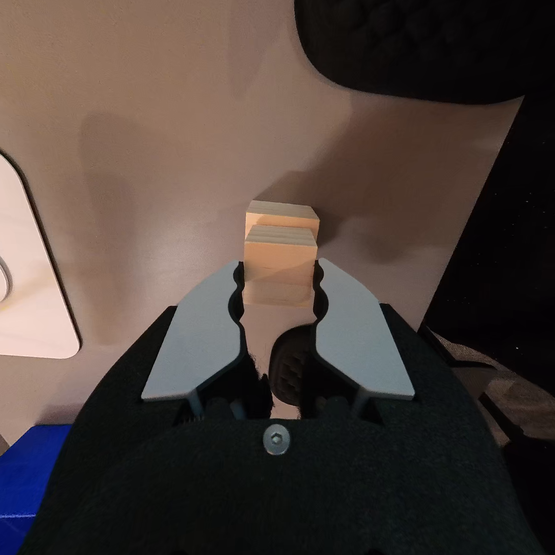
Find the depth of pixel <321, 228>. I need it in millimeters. 213 mm
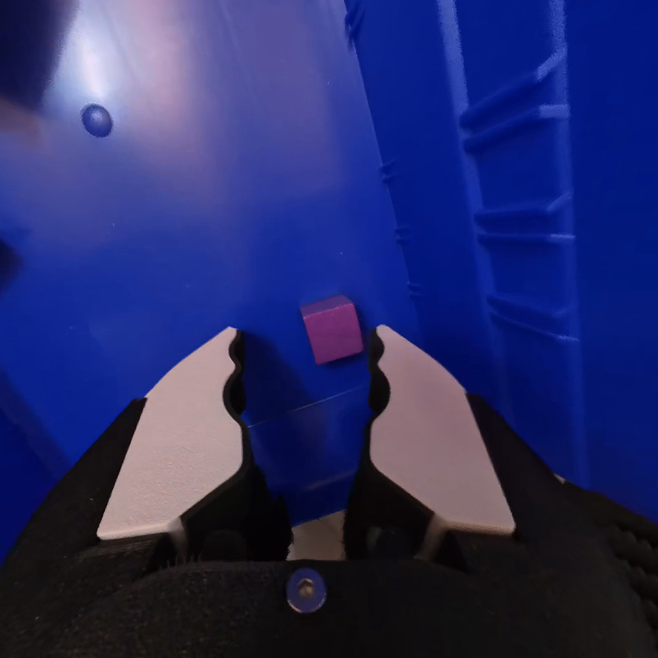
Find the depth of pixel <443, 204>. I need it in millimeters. 108 mm
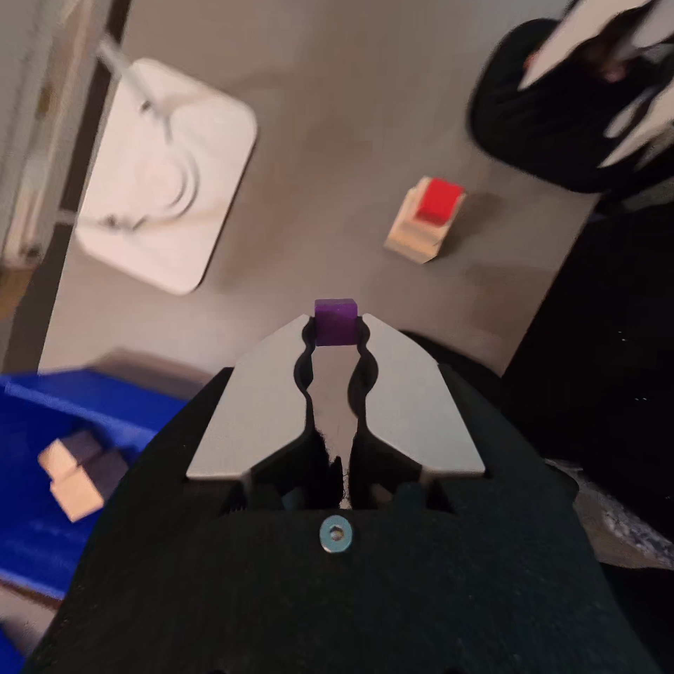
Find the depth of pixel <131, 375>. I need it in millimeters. 376 mm
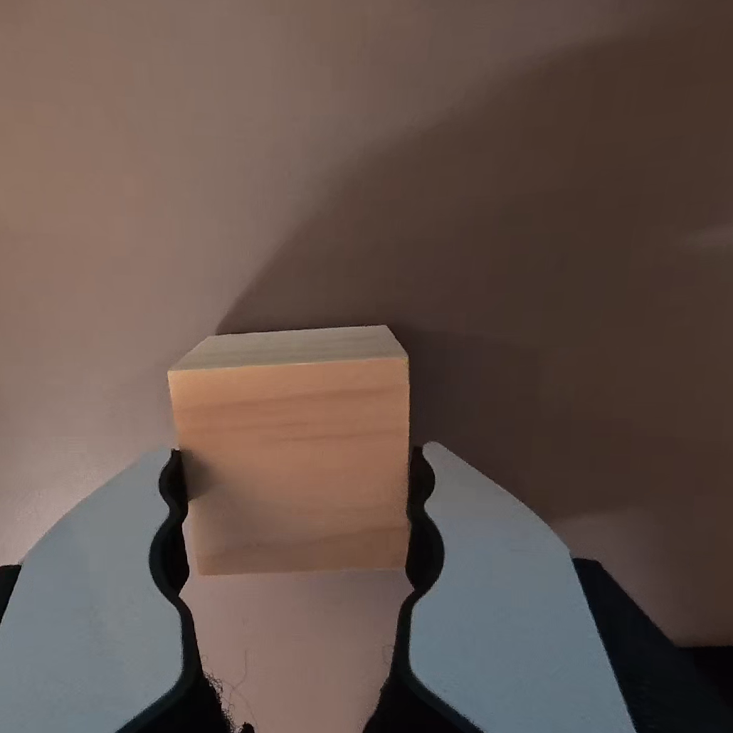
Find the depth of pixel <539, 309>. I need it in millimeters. 181 mm
